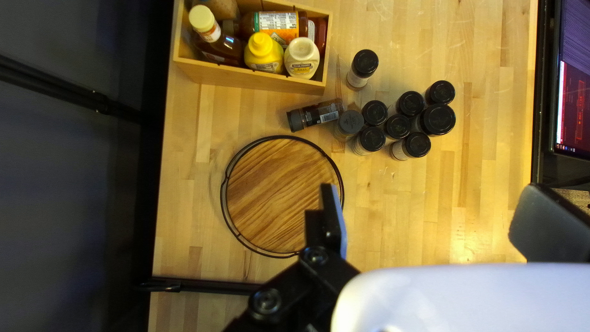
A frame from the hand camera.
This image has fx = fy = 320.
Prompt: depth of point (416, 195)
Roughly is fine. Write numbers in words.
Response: Twenty-six inches

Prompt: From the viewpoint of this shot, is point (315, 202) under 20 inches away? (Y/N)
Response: N

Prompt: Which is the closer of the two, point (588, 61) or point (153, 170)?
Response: Point (588, 61)

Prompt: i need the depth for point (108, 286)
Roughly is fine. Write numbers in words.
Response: Twenty-nine inches

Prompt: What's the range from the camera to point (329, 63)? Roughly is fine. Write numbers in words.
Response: Twenty-seven inches

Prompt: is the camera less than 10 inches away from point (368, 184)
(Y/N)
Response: N

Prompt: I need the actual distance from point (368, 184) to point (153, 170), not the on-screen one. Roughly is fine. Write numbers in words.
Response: Twenty-four inches

